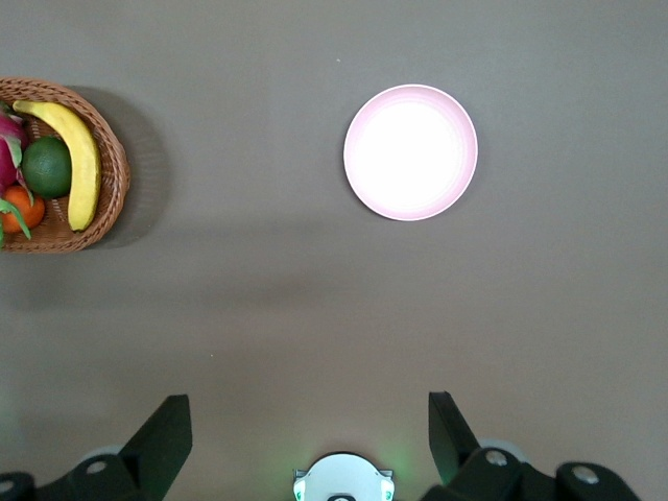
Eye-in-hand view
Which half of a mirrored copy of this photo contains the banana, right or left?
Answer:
Right
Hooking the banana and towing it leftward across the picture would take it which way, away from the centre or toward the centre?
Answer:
Away from the centre
